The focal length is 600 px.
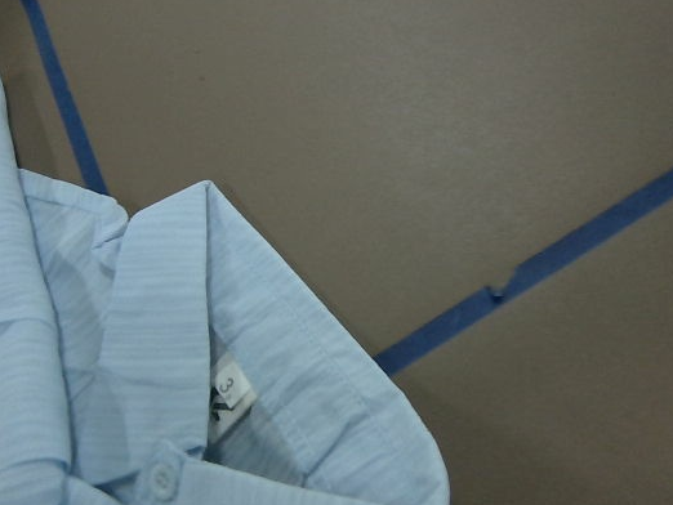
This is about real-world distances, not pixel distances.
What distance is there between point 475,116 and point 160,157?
0.512 ft

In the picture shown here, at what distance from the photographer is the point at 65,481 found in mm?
205

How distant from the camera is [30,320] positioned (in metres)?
0.250

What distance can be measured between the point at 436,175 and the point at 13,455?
0.188 meters

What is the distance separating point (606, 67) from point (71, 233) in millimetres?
257

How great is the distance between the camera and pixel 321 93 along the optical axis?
0.290m

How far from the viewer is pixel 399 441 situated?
179 mm

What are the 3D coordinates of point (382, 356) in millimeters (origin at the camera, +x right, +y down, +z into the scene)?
(17, 39, 223)

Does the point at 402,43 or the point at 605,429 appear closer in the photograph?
the point at 605,429

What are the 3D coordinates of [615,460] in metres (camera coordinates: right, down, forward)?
(0.088, 0.066, 0.187)

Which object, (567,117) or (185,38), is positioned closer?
(567,117)

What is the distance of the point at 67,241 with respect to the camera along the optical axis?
0.291m

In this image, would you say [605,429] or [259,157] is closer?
[605,429]

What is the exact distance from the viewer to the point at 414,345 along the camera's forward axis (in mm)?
221

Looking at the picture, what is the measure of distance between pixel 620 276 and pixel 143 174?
223 millimetres

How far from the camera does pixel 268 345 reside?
21.2 centimetres

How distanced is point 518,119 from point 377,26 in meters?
0.094

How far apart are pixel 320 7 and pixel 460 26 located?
79 millimetres

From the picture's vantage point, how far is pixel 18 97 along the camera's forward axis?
1.163 feet

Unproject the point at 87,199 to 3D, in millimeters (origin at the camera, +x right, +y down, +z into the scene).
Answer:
(-124, -27, 300)

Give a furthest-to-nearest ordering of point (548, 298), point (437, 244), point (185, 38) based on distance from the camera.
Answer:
point (185, 38)
point (437, 244)
point (548, 298)

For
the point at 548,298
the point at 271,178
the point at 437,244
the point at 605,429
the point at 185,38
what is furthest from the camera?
the point at 185,38

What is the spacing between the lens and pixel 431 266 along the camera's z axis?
0.233 meters
